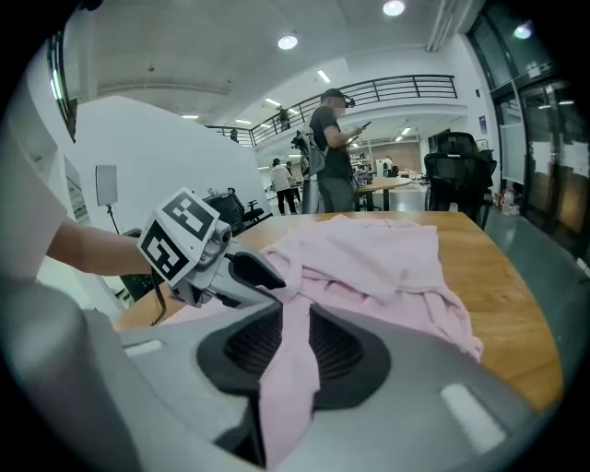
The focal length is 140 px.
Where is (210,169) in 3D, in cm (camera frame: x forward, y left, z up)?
(248.8, 180.6, 141.0)

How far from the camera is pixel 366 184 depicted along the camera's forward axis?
1.268 meters

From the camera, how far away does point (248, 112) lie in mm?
4542

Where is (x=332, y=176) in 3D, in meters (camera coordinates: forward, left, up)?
(1.056, -0.291, 0.482)

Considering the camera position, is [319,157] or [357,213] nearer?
[357,213]

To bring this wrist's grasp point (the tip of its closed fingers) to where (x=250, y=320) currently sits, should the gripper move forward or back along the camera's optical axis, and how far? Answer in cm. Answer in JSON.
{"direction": "back", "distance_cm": 3.3}

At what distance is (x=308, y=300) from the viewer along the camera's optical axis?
8.77 inches

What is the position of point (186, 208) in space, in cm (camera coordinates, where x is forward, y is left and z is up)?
(12.7, 12.0, 3.0)

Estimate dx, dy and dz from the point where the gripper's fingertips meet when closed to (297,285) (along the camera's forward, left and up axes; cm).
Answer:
(15.7, -0.9, -4.4)

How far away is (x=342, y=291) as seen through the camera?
224 mm

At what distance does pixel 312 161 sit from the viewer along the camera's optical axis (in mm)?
999

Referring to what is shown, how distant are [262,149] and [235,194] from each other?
3254 millimetres

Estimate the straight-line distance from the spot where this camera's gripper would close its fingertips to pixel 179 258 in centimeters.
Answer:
10.8

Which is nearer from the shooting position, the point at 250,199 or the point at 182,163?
the point at 182,163

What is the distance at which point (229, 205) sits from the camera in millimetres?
2263

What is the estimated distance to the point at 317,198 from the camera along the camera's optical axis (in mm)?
1155

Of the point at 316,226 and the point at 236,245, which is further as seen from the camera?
the point at 316,226

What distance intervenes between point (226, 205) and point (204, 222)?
7.842 feet

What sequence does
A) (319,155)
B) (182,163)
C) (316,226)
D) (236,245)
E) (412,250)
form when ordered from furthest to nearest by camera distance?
(182,163) > (319,155) > (316,226) > (412,250) > (236,245)

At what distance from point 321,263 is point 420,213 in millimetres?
477

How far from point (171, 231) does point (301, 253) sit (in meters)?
0.301

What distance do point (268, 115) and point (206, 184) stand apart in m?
4.582

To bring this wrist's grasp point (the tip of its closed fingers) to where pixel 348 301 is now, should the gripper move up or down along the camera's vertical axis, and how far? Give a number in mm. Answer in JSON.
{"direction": "down", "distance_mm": 53}

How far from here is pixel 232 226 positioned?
232.4cm

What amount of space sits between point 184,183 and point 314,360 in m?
2.975

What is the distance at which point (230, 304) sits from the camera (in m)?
0.154

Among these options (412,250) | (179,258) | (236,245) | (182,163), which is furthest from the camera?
(182,163)
